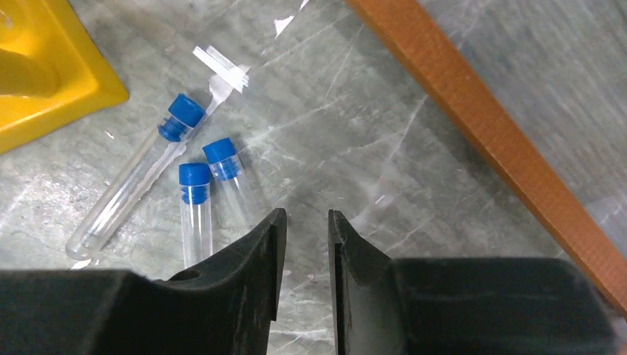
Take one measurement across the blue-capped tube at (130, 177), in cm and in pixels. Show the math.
Physical size ≈ 1.3 cm
Edges: (121, 171), (146, 190)
Apparent size = sqrt((146 - 121)^2 + (190 - 171)^2) = 31 px
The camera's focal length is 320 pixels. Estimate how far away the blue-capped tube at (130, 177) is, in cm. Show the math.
Distance = focal length * physical size / apparent size = 320 * 1.3 / 31 = 13.4 cm
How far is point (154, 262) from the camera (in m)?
0.151
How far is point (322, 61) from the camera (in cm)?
15.0
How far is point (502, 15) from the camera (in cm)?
16.4
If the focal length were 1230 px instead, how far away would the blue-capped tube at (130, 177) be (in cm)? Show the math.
Distance = focal length * physical size / apparent size = 1230 * 1.3 / 31 = 51.6 cm
